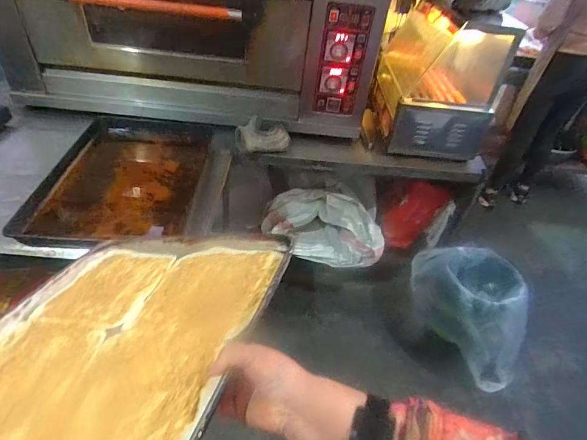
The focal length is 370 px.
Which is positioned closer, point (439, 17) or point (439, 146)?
point (439, 17)

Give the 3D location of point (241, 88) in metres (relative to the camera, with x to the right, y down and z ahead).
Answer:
(-0.199, -0.506, 1.437)

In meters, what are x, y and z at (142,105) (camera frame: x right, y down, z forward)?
(-0.593, -0.448, 1.466)

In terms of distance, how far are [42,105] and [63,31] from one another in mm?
293

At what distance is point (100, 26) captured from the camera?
125.9 centimetres

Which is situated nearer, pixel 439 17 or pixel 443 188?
pixel 439 17

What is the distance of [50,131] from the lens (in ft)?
4.488

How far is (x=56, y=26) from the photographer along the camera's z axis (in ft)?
4.115

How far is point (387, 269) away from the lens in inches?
72.44

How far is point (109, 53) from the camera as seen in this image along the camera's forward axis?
133.5 centimetres

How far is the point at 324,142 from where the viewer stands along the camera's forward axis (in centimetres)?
162.0

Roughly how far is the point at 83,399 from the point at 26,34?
137.6 cm

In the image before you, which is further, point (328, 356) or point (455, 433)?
point (328, 356)

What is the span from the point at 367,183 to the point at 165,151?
37.43 inches

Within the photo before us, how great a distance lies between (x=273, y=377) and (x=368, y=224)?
4.381 ft

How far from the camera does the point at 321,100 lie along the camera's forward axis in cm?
137.0

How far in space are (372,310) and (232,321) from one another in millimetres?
1382

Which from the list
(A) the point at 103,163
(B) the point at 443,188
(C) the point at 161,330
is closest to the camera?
(C) the point at 161,330

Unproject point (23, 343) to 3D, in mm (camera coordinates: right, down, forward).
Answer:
(-366, 167, 508)

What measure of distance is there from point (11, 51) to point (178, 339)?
4.518 feet

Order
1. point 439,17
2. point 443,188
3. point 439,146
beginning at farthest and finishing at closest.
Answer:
point 443,188
point 439,146
point 439,17

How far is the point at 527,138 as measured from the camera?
2048 mm

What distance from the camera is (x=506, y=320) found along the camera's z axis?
4.490ft
